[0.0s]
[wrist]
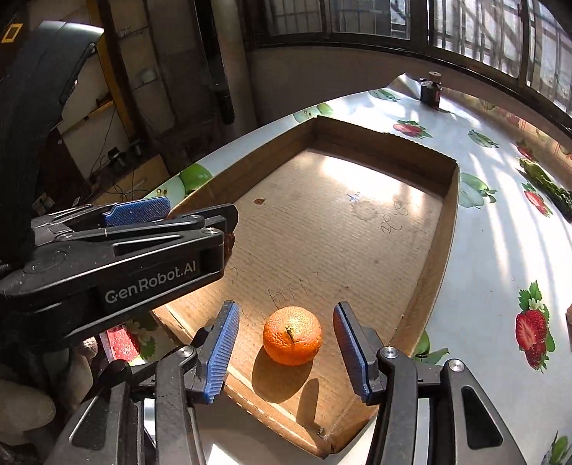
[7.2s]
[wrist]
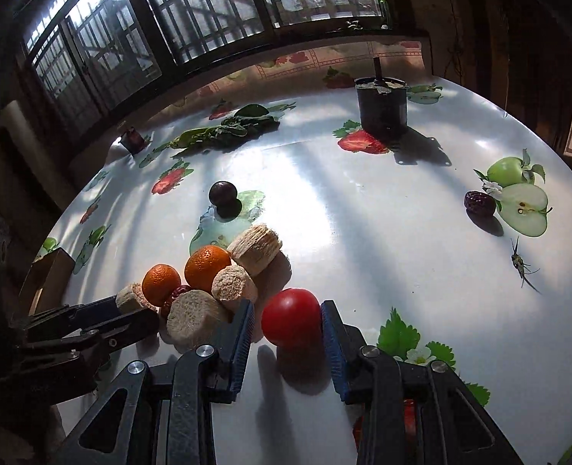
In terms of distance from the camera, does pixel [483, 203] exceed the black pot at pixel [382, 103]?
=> no
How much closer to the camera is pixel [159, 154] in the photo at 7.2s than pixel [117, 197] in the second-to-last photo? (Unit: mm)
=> 823 millimetres
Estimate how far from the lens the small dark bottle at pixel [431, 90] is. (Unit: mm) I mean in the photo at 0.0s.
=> 428 millimetres
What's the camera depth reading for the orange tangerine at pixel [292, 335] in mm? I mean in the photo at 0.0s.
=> 116 millimetres
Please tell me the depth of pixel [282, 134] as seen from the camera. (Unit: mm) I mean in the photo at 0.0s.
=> 266 millimetres
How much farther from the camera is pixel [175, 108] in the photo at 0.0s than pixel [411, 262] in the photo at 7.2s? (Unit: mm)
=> 1359 millimetres
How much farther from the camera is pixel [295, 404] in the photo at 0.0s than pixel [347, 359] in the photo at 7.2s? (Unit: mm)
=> 44 millimetres
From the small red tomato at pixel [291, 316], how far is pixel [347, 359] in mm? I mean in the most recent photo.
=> 38 millimetres
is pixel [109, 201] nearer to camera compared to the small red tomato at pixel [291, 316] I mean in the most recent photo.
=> no
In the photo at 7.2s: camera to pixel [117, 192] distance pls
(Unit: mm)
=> 359 millimetres
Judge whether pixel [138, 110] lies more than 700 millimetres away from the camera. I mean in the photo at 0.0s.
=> yes
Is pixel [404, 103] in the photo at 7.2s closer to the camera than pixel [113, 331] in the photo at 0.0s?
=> no
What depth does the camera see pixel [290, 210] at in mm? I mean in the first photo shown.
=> 221 millimetres
